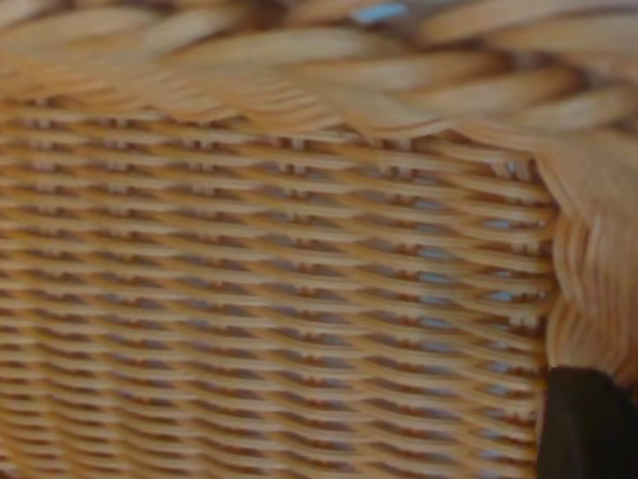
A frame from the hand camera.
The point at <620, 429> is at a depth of 11cm.
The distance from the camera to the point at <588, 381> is 12cm.
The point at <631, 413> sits 11cm from the camera.
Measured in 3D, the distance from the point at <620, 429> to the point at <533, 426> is 4cm.
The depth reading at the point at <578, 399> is 11cm.
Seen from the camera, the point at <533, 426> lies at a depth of 14cm.
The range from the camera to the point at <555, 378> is 12cm.
